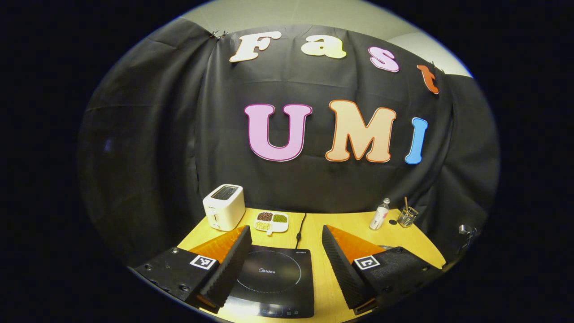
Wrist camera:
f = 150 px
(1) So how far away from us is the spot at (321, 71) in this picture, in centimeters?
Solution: Looks like 49.2 cm.
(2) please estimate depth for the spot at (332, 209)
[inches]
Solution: That's 26.6 in.
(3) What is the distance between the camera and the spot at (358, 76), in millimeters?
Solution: Looks like 477 mm.
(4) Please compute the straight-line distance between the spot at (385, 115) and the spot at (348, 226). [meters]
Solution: Roughly 0.609 m in a straight line.
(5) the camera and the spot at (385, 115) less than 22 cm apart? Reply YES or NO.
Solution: NO
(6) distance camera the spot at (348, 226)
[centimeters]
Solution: Looks like 57.2 cm.
